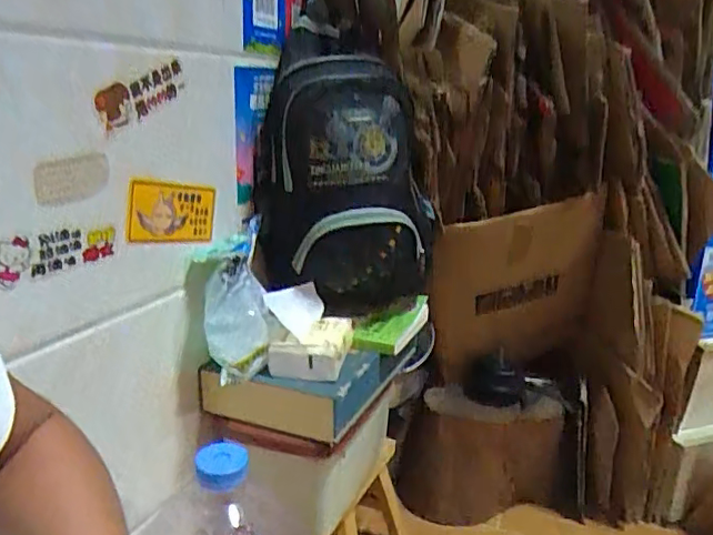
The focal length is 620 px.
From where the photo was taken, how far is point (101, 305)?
0.688m

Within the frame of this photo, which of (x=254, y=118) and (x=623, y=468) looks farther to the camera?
(x=623, y=468)

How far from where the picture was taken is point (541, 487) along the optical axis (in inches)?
50.67

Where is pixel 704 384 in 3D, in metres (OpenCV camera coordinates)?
(0.706, 0.238, 1.273)

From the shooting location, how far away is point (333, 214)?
887 mm

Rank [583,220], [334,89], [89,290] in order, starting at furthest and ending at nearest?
1. [583,220]
2. [334,89]
3. [89,290]

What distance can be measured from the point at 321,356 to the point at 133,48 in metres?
0.436

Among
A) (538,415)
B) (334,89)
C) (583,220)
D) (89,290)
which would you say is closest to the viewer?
(89,290)

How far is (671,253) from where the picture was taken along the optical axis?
1147 mm

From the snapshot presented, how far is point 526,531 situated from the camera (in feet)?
4.160

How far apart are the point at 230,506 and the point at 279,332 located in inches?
9.90

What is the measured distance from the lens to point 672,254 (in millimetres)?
1148

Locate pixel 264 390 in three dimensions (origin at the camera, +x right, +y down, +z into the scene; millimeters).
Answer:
(-127, 170, 859)

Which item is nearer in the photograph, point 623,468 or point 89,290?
point 89,290

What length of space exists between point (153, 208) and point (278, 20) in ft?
1.534

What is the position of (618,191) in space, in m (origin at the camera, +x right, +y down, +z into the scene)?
(0.455, -0.132, 1.097)

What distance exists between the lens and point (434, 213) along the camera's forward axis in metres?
1.058

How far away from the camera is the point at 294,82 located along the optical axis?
985mm

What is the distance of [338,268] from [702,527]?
3.186 feet

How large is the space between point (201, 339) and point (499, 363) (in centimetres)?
72.1

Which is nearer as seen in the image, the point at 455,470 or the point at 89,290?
the point at 89,290

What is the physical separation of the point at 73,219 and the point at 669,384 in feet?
3.583

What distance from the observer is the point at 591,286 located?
1240 mm
